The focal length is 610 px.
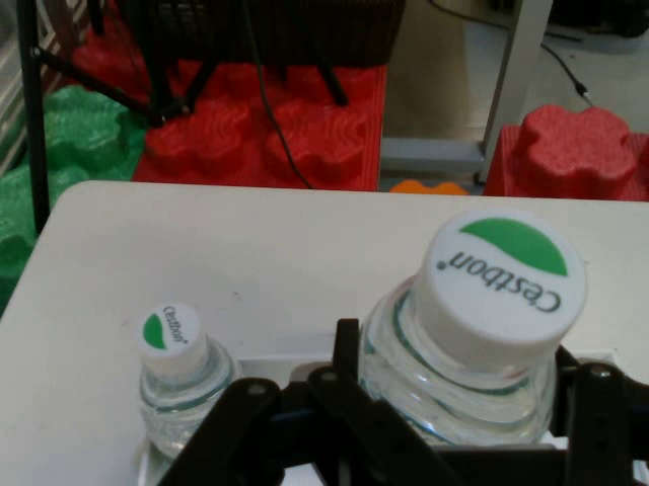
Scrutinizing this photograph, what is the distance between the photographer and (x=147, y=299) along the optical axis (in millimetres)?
536

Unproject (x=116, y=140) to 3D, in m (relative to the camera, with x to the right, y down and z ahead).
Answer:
(-0.259, -0.128, 0.765)

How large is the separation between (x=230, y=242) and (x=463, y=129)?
3.498 feet

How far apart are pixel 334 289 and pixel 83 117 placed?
0.444 meters

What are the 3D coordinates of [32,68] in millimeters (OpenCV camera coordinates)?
(-267, -161, 566)

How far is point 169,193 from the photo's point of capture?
0.616 metres

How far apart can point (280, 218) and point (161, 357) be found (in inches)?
12.56

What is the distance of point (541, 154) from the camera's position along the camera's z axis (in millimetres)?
700

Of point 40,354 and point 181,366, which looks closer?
point 181,366

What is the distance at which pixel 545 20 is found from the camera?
1027mm

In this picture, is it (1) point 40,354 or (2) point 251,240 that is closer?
(1) point 40,354

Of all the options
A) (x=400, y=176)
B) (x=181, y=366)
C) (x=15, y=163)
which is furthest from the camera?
(x=400, y=176)

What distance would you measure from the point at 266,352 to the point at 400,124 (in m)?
1.129

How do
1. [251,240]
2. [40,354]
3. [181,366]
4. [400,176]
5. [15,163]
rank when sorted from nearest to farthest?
[181,366]
[40,354]
[251,240]
[15,163]
[400,176]

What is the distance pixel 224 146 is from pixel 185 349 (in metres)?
0.494

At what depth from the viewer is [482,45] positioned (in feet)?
5.696

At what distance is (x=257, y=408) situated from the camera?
126mm

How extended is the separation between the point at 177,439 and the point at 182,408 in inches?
1.00

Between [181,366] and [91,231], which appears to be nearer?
[181,366]

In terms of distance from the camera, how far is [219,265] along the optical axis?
557mm

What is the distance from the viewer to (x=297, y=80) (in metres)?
0.812

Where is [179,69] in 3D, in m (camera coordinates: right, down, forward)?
(-0.198, -0.239, 0.844)

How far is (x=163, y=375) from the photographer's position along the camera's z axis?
29.4 centimetres
